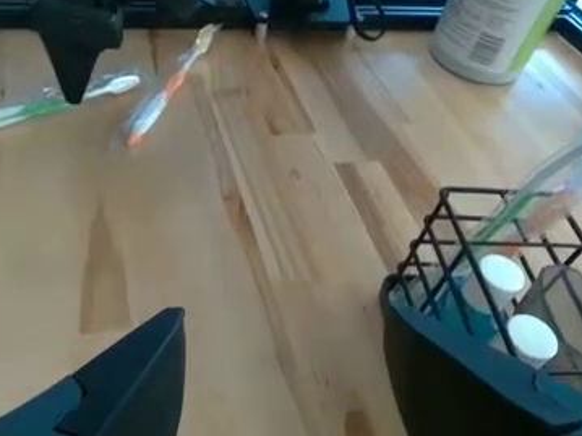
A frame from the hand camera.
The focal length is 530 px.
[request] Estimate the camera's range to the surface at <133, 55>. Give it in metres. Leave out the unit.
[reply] 0.498
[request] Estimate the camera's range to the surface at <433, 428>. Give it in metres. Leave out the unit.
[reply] 0.086
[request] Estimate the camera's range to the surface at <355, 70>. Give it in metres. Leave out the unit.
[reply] 0.560
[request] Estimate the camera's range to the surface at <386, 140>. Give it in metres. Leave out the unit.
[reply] 0.489
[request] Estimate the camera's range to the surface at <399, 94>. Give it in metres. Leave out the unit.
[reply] 0.545
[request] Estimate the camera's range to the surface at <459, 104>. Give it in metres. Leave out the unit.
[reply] 0.555
